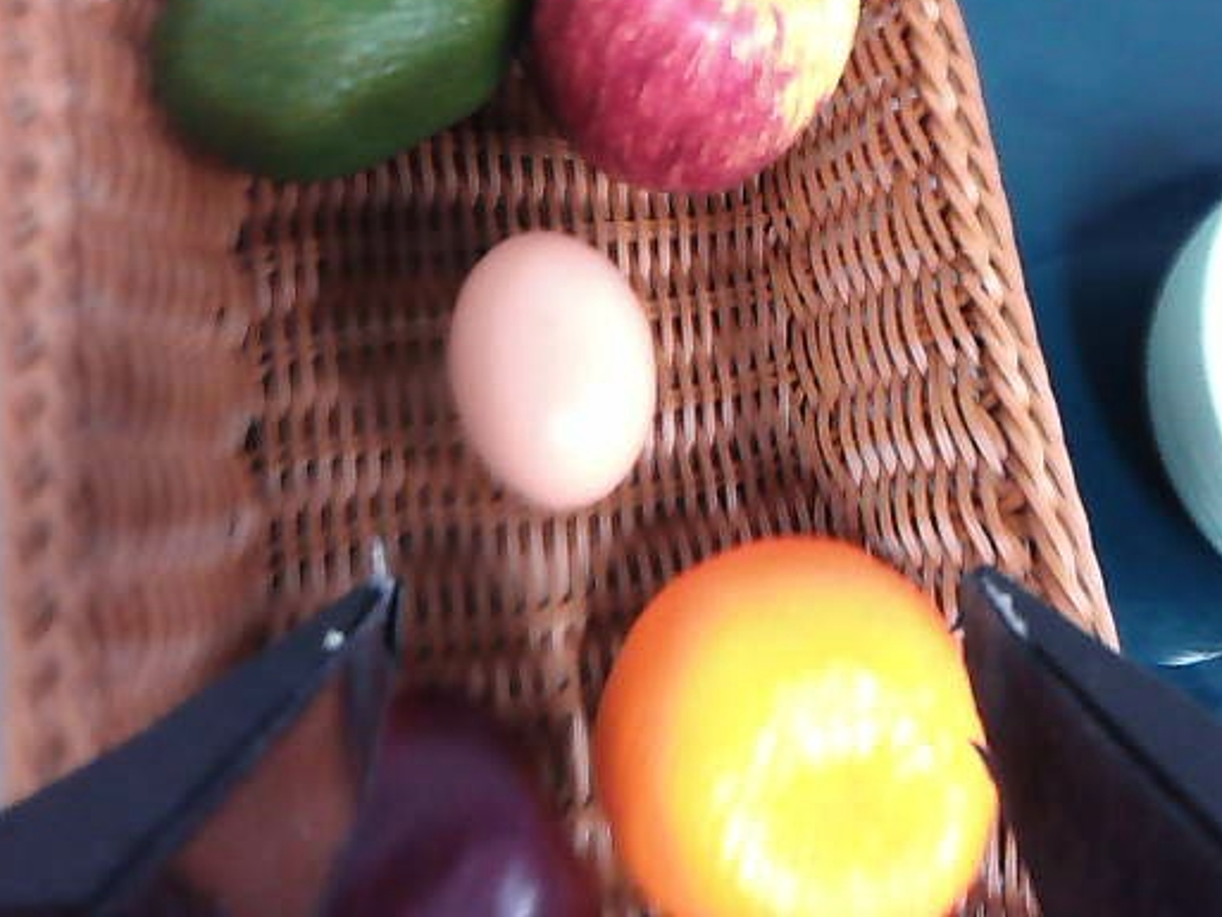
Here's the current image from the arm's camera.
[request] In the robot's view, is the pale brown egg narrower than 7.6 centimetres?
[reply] yes
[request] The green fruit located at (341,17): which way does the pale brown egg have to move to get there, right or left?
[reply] left
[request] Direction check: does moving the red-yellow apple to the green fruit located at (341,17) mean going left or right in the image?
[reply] left
